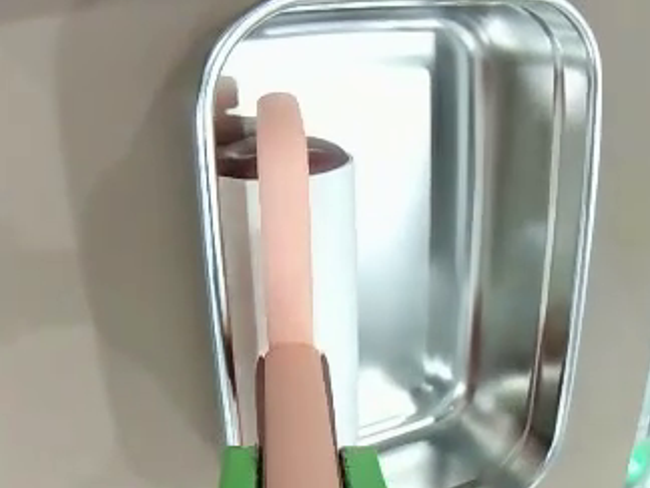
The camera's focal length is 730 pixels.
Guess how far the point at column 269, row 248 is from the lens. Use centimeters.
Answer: The camera is separated from the point at column 269, row 248 by 15.8 centimeters.
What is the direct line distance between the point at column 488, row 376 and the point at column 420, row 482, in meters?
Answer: Measured point to point, the point at column 488, row 376 and the point at column 420, row 482 are 0.051 meters apart.
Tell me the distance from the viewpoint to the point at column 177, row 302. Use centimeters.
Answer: Seen from the camera, the point at column 177, row 302 lies at a depth of 23.6 centimeters.
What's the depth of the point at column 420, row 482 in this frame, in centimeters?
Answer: The distance between the lens and the point at column 420, row 482 is 26.9 centimeters.
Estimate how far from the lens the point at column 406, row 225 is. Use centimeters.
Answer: Seen from the camera, the point at column 406, row 225 lies at a depth of 26.7 centimeters.
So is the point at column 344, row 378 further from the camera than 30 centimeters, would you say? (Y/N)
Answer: N.
